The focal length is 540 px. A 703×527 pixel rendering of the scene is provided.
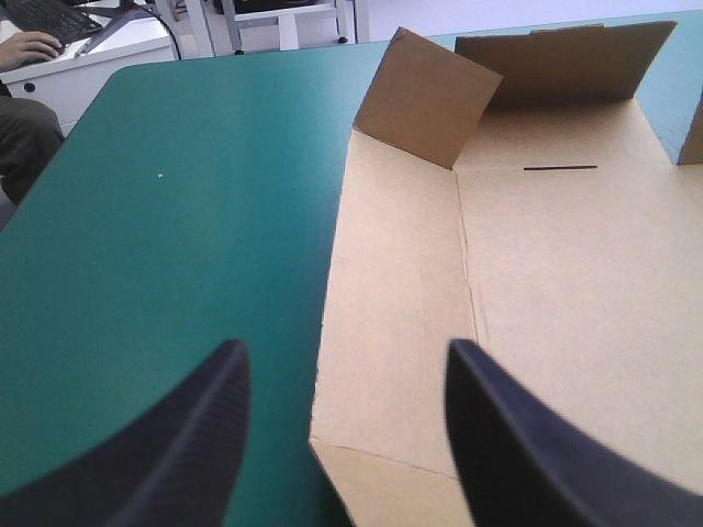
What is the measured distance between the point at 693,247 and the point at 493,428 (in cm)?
37.4

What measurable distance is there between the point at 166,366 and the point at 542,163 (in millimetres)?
349

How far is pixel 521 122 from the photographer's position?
21.09 inches

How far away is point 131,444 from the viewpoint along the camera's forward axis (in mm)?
76

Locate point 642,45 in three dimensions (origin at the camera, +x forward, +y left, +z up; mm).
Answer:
(468, -251, 163)

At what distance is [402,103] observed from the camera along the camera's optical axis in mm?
410

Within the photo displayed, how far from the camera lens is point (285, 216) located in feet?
1.505

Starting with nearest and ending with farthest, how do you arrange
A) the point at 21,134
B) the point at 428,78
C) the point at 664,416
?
the point at 664,416 < the point at 428,78 < the point at 21,134

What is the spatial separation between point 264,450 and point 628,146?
0.408 meters

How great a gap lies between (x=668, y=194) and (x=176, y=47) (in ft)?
4.200

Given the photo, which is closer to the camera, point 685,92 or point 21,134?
point 685,92

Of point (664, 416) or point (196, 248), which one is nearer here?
point (664, 416)

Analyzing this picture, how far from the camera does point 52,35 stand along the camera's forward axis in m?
1.353

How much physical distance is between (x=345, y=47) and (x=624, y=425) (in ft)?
1.935

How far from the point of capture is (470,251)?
1.324 ft

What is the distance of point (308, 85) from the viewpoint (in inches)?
25.84

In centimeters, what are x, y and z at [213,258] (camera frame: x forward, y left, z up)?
(42.6, 10.5, -1.7)

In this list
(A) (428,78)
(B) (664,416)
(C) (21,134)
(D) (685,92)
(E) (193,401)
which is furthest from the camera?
(C) (21,134)

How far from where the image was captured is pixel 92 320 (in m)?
0.386

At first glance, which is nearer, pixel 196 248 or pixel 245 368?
pixel 245 368

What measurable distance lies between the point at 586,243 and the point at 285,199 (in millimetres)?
246

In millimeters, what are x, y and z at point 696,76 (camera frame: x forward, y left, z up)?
(585, -373, 171)

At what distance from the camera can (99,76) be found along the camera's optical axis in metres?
1.320
